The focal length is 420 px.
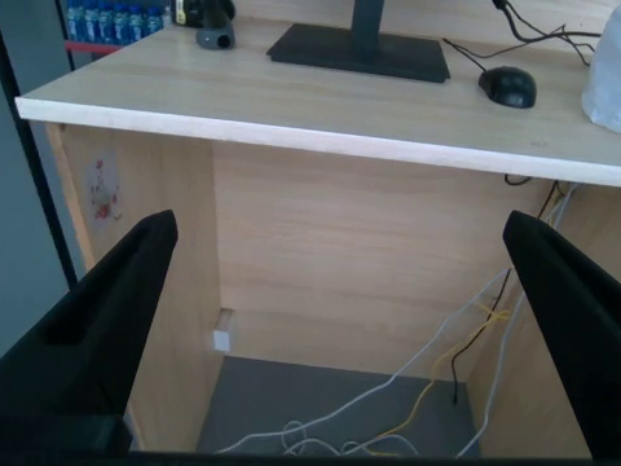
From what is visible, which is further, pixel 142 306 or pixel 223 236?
pixel 223 236

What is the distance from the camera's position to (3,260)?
143.8 centimetres

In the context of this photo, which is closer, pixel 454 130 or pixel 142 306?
pixel 142 306

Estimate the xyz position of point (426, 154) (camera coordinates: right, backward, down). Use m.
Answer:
(0.097, -0.358, -0.066)

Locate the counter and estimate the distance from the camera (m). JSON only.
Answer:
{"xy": [287, 110], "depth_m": 0.386}

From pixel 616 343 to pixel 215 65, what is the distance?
0.469 metres

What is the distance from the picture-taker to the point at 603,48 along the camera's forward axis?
445 millimetres

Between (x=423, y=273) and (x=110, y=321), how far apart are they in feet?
3.098

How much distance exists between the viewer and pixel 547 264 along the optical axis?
0.350 feet

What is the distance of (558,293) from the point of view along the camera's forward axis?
102mm

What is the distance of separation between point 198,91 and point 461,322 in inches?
34.86

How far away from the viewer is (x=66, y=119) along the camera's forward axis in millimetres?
367

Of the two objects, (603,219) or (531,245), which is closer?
(531,245)

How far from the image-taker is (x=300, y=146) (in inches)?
14.15

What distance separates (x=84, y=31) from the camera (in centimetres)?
136.0

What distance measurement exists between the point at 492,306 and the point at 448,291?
11.2 centimetres

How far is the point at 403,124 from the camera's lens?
38.6 cm

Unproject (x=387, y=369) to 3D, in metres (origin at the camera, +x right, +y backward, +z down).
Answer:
(0.215, -1.195, 0.390)
